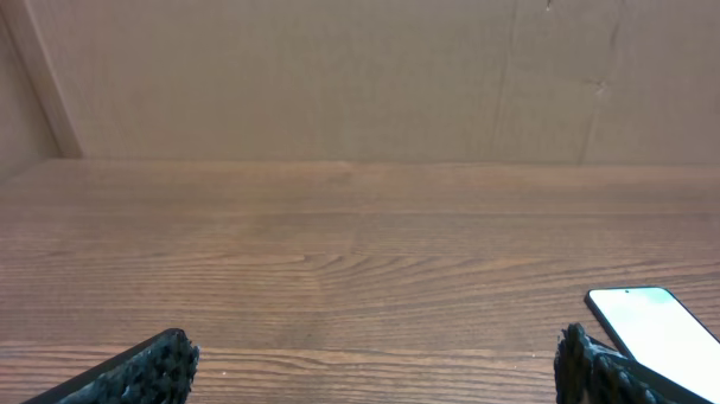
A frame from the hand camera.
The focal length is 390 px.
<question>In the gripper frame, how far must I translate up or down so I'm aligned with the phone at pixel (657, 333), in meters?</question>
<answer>Down: 0.147 meters</answer>
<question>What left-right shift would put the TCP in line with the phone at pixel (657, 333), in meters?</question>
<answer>Right: 0.221 meters</answer>
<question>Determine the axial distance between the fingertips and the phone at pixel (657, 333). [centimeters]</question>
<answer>Approx. 16.1 centimeters</answer>
